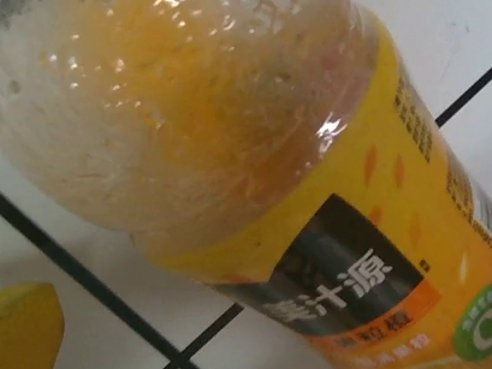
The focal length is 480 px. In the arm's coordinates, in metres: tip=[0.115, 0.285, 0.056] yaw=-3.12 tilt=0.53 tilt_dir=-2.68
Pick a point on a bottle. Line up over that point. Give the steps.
Bottle: pixel (338, 234)
Where the gripper would land: (291, 304)
Offset right in the image ≈ 0.002 m
Offset up in the image ≈ 0.020 m
Image right, in the arm's axes = (cos(yaw), sin(yaw)) = (cos(-3.12), sin(-3.12)) = (-1.000, -0.022)
Image up, in the arm's axes = (-sin(yaw), cos(yaw)) = (0.022, -1.000)
Move = offset right * image right + offset up * image up = 0.002 * (-1.000, -0.022) + 0.020 * (0.022, -1.000) = (-0.002, -0.020) m
New position = tip + move = (0.115, 0.285) + (-0.002, -0.020) = (0.113, 0.265) m
Distance to move = sqrt((-0.002)^2 + (-0.020)^2) = 0.02010 m
Lined up before the move (within 0.02 m)? 0.02010 >= 0.02, so no
